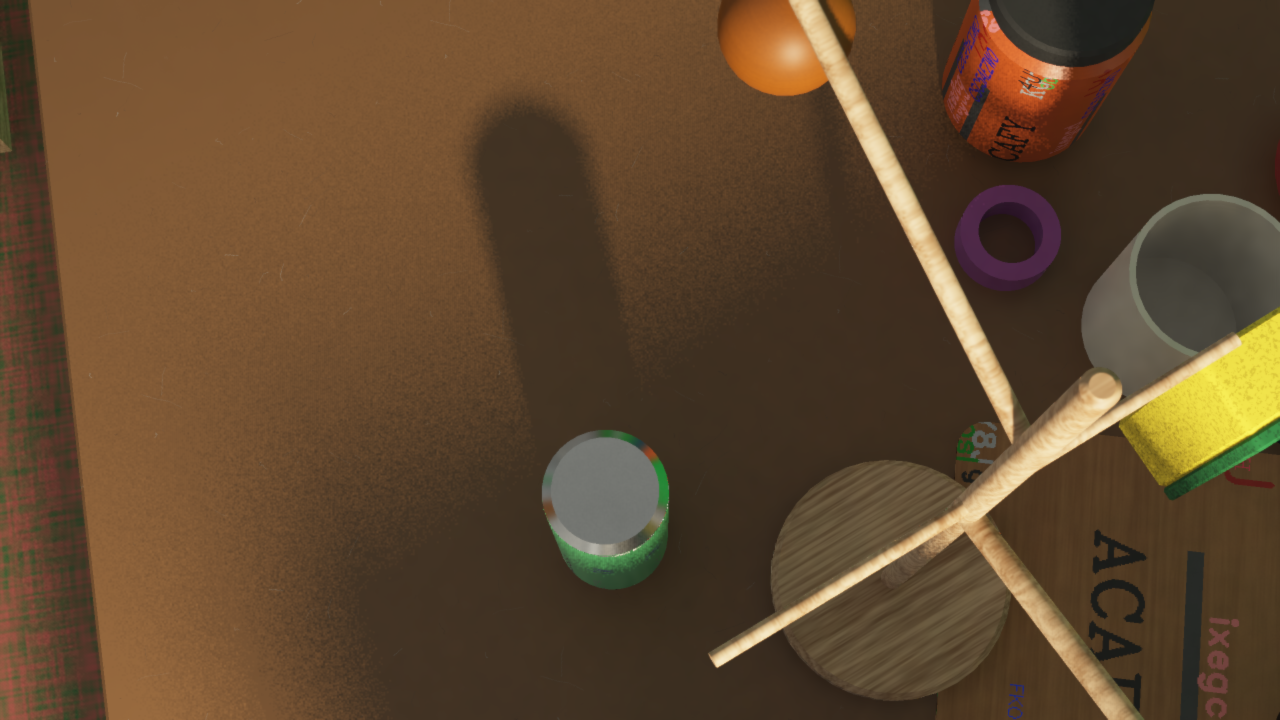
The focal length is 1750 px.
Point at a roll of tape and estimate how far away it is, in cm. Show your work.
Position in the image: (1019, 208)
Edge pixels: (980, 283), (1034, 192)
Size in pixels = √((1034 - 980)² + (283 - 192)²) = 106 px
True size ≈ 5.3 cm
Depth = focal length · true size / size in pixels = 1750 · 5.3 / 106 = 87.5 cm
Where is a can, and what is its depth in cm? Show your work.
Position in the image: (608, 507)
Edge pixels: (544, 509), (668, 509)
Size in pixels = 668 - 544 = 124 px
True size ≈ 5.1 cm
Depth = focal length · true size / size in pixels = 1750 · 5.1 / 124 = 72.0 cm
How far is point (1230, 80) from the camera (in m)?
0.91
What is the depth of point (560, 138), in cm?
90.4
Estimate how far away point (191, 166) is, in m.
0.90
